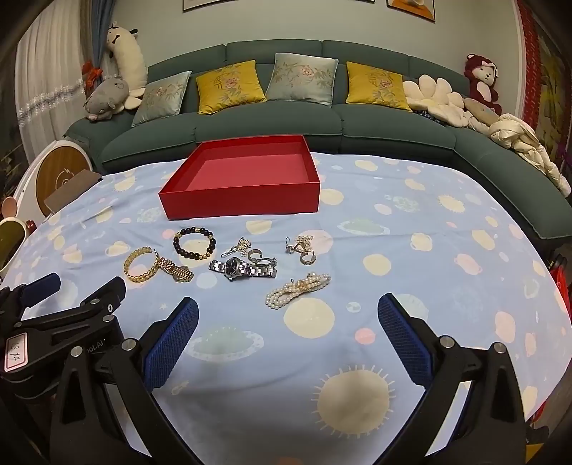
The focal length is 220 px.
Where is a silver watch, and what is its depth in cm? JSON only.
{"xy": [235, 267], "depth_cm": 22.9}
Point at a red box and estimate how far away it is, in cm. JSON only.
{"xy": [267, 175], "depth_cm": 41.8}
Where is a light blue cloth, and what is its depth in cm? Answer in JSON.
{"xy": [261, 385], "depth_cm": 14.7}
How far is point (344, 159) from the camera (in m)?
0.47
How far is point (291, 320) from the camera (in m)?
0.20
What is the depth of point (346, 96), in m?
1.19
